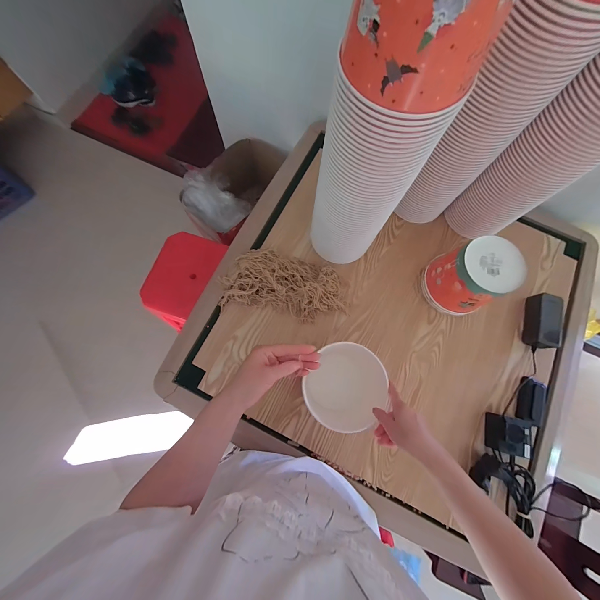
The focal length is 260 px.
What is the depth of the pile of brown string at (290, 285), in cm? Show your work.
Edges: (222, 282), (345, 303)
True span ≈ 31.0 cm
Span in pixels = sqrt((345 - 222)^2 + (303 - 282)^2) = 125 px
Distance from the camera = focal length * true span / span in pixels = 260 * 31.0 / 125 = 64.5 cm
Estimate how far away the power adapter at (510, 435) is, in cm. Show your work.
Edges: (483, 435), (531, 435)
True span ≈ 10.7 cm
Span in pixels = 531 - 483 = 48 px
Distance from the camera = focal length * true span / span in pixels = 260 * 10.7 / 48 = 58.0 cm
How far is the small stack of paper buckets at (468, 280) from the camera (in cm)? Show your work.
Edges: (426, 299), (521, 252)
True span ≈ 24.9 cm
Span in pixels = sqrt((521 - 426)^2 + (299 - 252)^2) = 106 px
Distance from the camera = focal length * true span / span in pixels = 260 * 24.9 / 106 = 61.1 cm
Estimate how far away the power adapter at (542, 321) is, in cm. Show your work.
Edges: (542, 293), (542, 349)
True span ≈ 14.0 cm
Span in pixels = 349 - 293 = 56 px
Distance from the camera = focal length * true span / span in pixels = 260 * 14.0 / 56 = 65.0 cm
